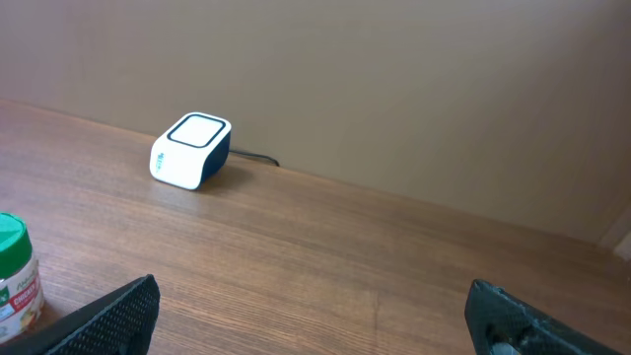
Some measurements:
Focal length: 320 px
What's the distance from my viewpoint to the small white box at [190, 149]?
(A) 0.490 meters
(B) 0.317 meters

(A)

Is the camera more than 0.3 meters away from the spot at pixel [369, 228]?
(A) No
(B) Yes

(B)

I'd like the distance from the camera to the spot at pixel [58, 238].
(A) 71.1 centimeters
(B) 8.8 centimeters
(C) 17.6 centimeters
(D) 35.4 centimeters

(D)

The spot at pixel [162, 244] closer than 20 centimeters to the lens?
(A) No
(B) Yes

(A)

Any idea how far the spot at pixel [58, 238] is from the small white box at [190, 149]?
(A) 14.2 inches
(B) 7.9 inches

(B)

